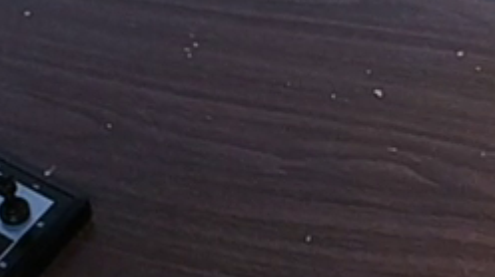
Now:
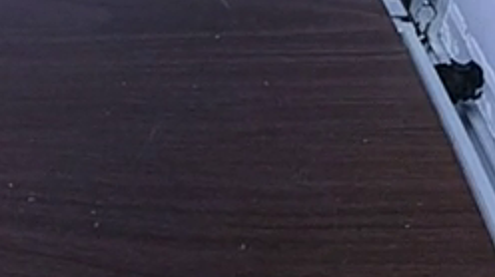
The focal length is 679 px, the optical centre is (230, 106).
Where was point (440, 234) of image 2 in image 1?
out of view
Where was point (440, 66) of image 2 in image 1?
out of view
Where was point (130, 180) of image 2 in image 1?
out of view
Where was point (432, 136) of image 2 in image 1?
out of view
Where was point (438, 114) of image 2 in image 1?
out of view
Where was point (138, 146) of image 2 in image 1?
out of view
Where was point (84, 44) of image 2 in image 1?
out of view
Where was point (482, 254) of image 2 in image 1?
out of view
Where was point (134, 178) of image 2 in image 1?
out of view
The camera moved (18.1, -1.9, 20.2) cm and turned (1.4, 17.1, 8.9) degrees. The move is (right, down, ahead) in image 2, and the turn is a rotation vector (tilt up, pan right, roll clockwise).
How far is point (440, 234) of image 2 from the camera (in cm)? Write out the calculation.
Match in image 1: out of view, so can't triangulate
Depth by eye ≈ 26.6 cm
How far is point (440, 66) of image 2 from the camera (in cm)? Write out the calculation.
Match in image 1: out of view, so can't triangulate
Depth by eye ≈ 40.5 cm
